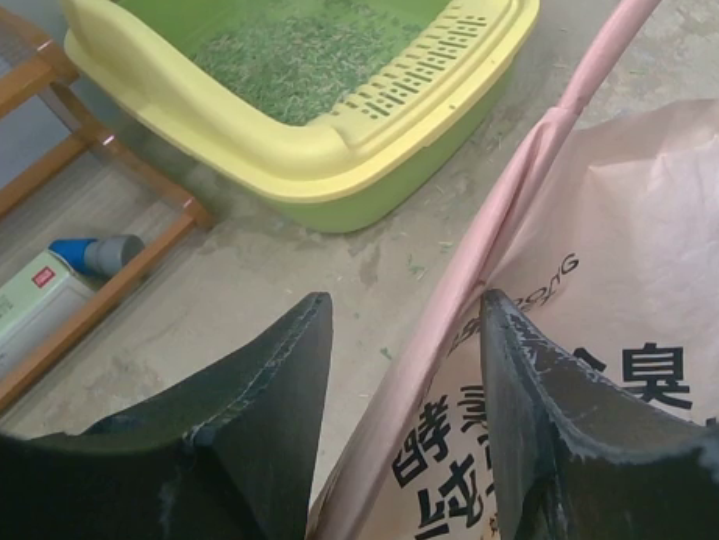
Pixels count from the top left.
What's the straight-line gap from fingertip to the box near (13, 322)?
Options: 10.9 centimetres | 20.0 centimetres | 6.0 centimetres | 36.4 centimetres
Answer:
36.4 centimetres
